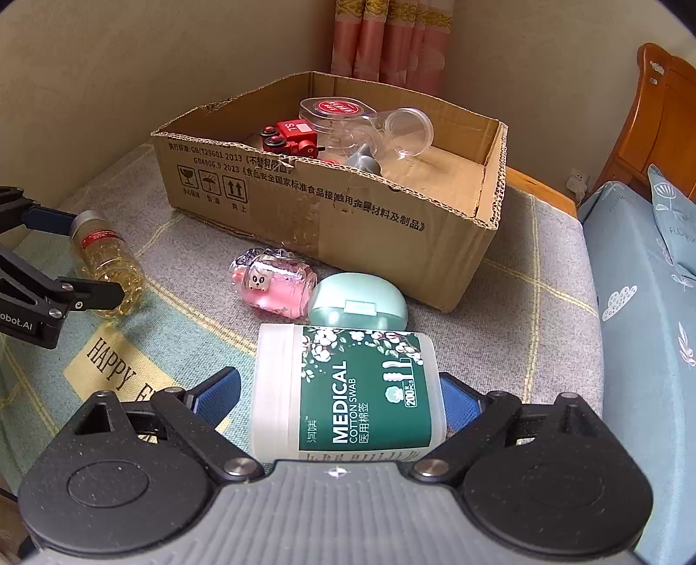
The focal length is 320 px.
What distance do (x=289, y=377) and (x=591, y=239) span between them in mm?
1132

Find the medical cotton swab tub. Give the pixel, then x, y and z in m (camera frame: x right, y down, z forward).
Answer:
[348, 391], at (0.004, 0.038, 0.130)

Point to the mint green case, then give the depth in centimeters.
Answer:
(358,304), 18.4 centimeters

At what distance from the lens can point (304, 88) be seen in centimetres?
34.9

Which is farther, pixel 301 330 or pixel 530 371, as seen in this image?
pixel 530 371

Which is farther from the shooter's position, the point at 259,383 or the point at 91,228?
the point at 91,228

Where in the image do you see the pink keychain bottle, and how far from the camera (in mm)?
(273,283), 183 mm

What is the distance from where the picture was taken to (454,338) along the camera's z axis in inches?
7.90

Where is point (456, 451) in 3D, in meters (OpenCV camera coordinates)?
(0.025, 0.033, 0.061)

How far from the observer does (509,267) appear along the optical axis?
24.8 centimetres

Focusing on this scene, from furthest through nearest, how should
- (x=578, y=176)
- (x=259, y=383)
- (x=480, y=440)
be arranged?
(x=578, y=176) → (x=259, y=383) → (x=480, y=440)

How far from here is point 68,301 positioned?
12.6 cm

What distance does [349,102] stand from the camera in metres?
0.309

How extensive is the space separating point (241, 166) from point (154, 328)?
0.118 meters

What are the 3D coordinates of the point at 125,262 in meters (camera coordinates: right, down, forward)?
(-0.135, -0.022, 0.172)

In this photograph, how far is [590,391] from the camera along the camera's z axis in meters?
0.178

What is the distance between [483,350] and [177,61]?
0.507 meters

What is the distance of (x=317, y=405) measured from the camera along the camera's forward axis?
0.125 meters

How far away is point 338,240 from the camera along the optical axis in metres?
0.200

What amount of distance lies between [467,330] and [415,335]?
71 millimetres
